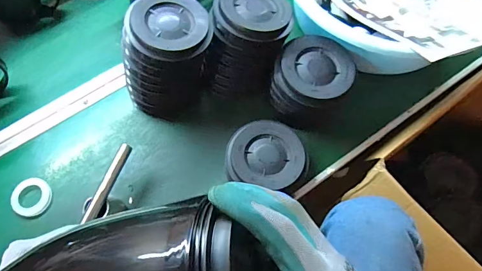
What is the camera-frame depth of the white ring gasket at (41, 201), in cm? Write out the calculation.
Edges: (10, 197), (52, 197)
Actual span parallel to the image plane ≈ 6.6 cm
Span in pixels = 52 − 10 = 42 px
Focal length ≈ 370 px
Distance from the camera = focal length × actual span ÷ span in pixels = 370 × 6.6 ÷ 42 = 58.1 cm
